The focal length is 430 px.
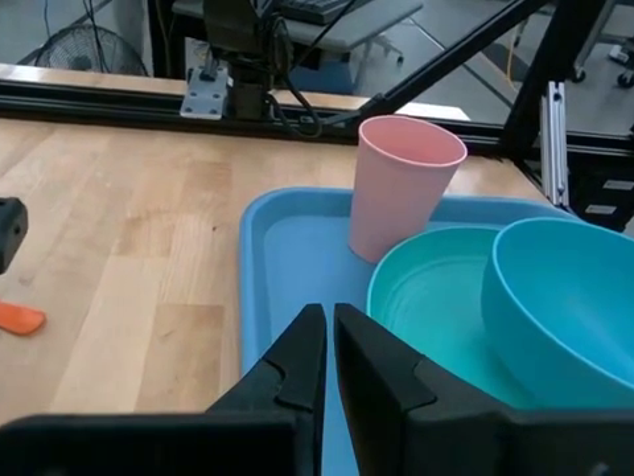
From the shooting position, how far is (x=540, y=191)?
547 millimetres

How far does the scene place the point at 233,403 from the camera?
2.34 inches

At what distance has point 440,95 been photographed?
326.6cm

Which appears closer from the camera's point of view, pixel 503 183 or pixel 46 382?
pixel 46 382

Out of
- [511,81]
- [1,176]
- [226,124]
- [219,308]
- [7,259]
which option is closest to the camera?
[7,259]

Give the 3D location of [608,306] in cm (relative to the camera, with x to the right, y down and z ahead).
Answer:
(20.6, 4.9, 31.8)

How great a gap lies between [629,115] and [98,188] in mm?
4158

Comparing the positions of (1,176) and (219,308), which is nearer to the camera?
(219,308)

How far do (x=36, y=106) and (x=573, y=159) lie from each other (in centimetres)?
70.3

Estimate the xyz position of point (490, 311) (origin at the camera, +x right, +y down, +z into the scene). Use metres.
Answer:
(0.105, 0.045, 0.268)

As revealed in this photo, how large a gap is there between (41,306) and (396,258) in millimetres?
261

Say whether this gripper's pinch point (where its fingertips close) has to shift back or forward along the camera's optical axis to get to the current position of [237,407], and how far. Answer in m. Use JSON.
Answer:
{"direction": "back", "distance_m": 0.051}

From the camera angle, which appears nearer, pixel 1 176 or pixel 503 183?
pixel 1 176

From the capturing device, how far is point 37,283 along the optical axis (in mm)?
298

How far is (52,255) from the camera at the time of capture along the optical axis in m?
0.323

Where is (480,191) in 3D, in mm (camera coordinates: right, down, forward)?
(191, -55, 520)

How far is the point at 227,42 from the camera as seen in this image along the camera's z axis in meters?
0.460

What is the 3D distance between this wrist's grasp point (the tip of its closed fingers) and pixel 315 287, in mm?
233

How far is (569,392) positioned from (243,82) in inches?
17.53

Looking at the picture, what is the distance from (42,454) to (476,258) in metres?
0.371

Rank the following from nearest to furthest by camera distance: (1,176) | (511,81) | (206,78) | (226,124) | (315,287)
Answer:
(315,287), (1,176), (226,124), (206,78), (511,81)

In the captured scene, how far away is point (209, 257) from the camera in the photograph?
0.352 meters

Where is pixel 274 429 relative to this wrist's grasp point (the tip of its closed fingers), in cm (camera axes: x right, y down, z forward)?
(-0.5, -0.4, -7.5)

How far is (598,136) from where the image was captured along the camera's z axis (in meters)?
0.668

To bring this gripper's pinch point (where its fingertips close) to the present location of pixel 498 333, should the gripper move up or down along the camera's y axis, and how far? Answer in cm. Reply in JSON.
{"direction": "down", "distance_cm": 3.7}

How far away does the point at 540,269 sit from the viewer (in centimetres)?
32.4

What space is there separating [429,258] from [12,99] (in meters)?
0.512
